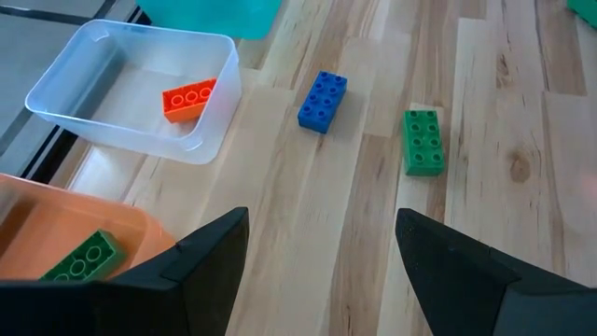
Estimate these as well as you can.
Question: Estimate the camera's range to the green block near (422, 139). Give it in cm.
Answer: 28.5 cm

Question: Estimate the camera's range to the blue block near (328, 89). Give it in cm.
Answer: 31.6 cm

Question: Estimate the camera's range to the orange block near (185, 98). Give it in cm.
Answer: 33.3 cm

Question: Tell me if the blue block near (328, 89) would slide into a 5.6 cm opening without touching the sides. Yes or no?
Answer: yes

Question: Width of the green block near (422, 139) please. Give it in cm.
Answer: 3.3 cm

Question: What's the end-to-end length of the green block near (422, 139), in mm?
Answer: 64 mm

